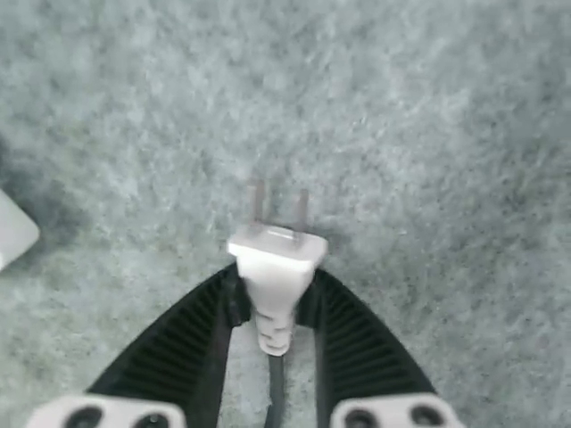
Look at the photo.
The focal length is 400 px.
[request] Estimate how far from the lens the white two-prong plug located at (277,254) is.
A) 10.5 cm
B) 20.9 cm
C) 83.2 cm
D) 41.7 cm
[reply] A) 10.5 cm
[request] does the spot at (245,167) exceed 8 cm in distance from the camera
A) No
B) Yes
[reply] B) Yes
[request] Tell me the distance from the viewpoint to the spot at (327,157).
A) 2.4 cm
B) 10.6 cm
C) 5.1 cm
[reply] B) 10.6 cm
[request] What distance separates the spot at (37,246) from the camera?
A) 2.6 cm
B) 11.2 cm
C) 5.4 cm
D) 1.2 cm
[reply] B) 11.2 cm
